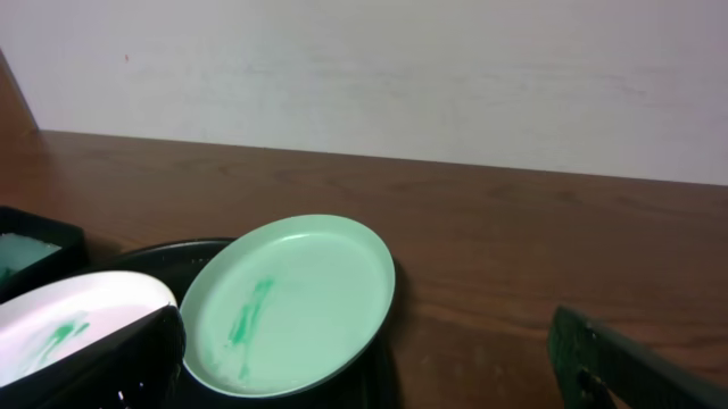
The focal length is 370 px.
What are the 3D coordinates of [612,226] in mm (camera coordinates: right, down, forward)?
(292, 27, 424)

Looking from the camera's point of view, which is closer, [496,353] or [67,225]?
[496,353]

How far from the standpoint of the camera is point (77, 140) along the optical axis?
790 mm

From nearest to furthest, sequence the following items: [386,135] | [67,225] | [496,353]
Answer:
[496,353] < [67,225] < [386,135]

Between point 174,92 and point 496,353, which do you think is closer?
point 496,353

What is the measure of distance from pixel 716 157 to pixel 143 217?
0.758m

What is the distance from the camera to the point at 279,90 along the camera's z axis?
0.630m

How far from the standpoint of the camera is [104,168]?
0.645 m

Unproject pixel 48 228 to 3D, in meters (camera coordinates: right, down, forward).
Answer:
(-0.357, 0.030, 0.418)

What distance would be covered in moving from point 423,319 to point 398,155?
351 millimetres

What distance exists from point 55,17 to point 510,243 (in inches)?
35.82

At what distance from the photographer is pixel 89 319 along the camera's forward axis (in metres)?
0.325

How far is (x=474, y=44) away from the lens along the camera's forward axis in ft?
1.654

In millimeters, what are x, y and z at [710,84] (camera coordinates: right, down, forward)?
(424, -144, 444)

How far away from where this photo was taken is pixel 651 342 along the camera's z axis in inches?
11.30

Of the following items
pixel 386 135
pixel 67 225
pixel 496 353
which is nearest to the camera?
pixel 496 353

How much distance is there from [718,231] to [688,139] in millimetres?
138

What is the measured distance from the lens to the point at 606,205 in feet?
1.528

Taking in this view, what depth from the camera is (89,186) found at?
58.2cm

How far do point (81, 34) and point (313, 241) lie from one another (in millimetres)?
699

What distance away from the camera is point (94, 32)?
69.5 centimetres

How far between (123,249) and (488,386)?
41.1 cm
